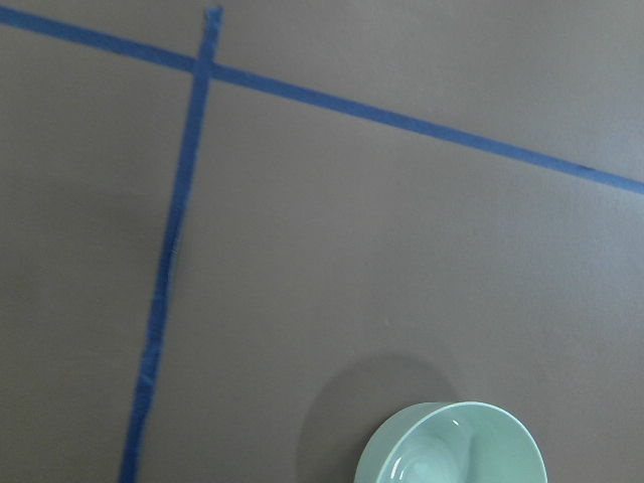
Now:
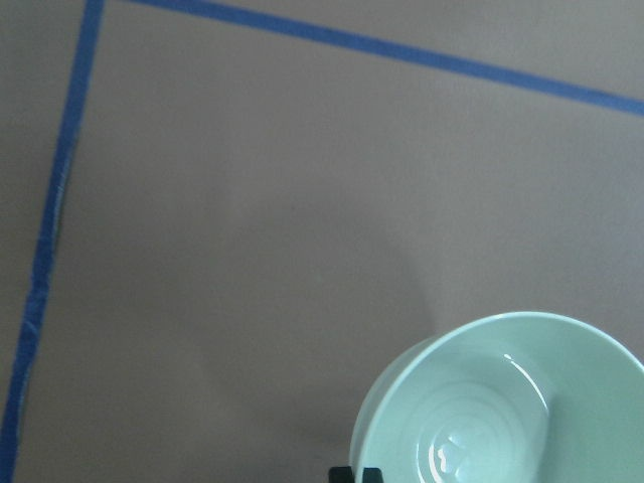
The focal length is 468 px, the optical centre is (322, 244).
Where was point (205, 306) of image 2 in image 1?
[296, 356]
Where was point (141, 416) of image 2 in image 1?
[243, 456]
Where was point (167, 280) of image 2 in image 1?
[264, 334]
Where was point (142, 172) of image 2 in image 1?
[243, 238]
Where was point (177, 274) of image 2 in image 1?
[273, 328]
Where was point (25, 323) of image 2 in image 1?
[141, 377]
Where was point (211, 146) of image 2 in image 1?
[300, 216]
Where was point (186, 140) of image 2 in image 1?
[280, 210]
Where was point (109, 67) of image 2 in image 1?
[214, 143]
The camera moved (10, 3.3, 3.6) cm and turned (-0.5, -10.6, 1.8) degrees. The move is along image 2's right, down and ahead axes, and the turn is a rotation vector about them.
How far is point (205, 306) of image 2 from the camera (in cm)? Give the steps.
Match in image 1: (296, 356)
Lens distortion: small
Corrected for the turn = (296, 356) rotated by (0.5, 10.6, -1.8) degrees = (386, 352)
Shift in x = 386 - 205 = 181 px
Pixels from centre = 386 - 322 = 64 px
Depth = (focal length · move right - pixels from centre · move ahead) / shift = (468 · 10 - 64 · 3.6) / 181 = (4680 - 230.4) / 181 = 4449.6 / 181 = 24.6 cm
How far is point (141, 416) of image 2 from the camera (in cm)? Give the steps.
Match in image 1: (243, 456)
Lens distortion: small
Corrected for the turn = (243, 456) rotated by (0.5, 10.6, -1.8) degrees = (337, 449)
Shift in x = 337 - 141 = 196 px
Pixels from centre = 337 - 322 = 15 px
Depth = (focal length · move right - pixels from centre · move ahead) / shift = (468 · 10 - 15 · 3.6) / 196 = (4680 - 54) / 196 = 4626 / 196 = 23.6 cm
